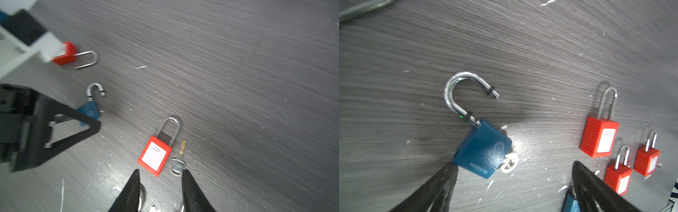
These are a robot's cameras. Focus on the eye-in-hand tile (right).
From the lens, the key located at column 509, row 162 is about 12 centimetres away.
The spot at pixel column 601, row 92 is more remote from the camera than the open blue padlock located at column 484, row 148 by 7 centimetres.
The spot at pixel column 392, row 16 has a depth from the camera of 7 centimetres.
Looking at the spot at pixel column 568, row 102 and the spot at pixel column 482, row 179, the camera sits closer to the spot at pixel column 482, row 179.
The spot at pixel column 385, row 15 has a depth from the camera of 7 centimetres.
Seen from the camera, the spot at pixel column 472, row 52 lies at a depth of 9 centimetres.
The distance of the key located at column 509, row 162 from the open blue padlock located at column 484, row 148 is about 4 centimetres.
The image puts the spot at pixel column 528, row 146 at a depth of 13 centimetres.
